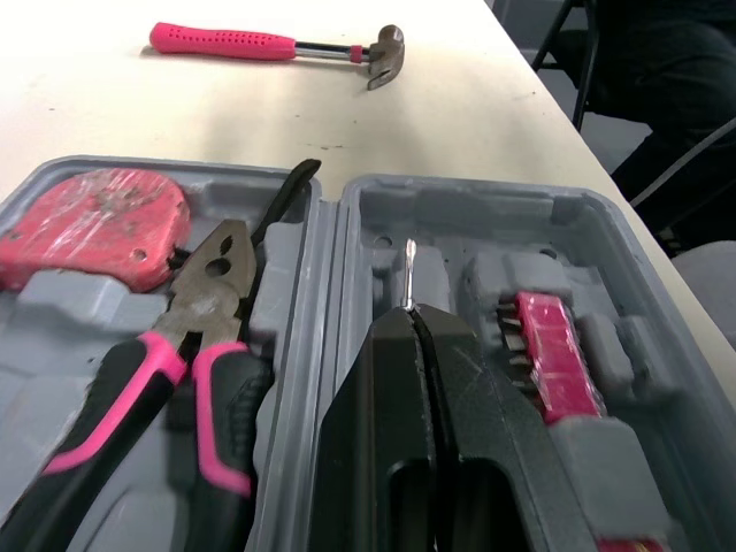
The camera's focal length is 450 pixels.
The point at [397, 253] is how far from the camera? (in cm) No need to be exact.
17

how much deeper in the frame is the point at [199, 209] than the point at [292, 357]
(in cm) No need to be exact.
6

What distance separates the point at [48, 530] from the camera? (in cm) No need to be exact.
10

Need depth of the point at [196, 372] from the camera. (in cm) No need to be exact.
12

Report the depth value at the point at [552, 343]. (in cm) No need to be exact.
14

Let me know the depth of the point at [677, 496]. (in cm) No need to be exact.
12

